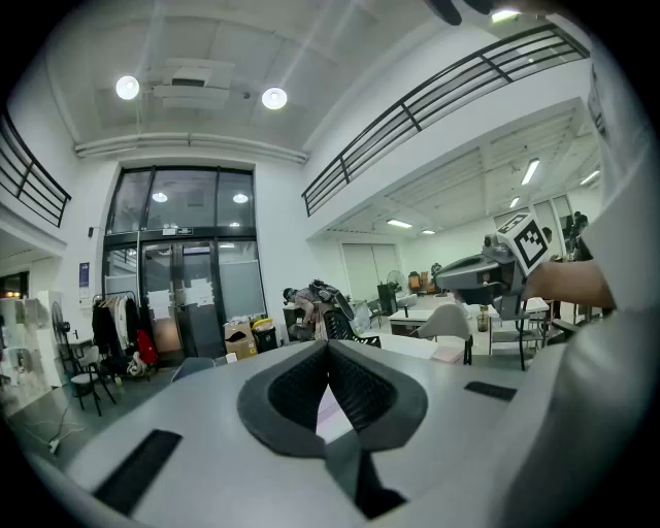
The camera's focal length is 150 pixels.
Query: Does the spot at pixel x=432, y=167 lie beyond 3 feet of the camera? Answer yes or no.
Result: yes
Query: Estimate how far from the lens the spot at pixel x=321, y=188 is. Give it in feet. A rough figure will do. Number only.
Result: 12
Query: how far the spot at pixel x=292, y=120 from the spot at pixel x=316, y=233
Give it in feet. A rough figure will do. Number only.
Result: 11
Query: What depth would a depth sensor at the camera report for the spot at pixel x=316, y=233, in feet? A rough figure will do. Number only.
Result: 12
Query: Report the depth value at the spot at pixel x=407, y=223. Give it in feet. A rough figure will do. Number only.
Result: 12
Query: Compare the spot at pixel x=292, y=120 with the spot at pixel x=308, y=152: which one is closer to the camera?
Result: spot at pixel x=292, y=120
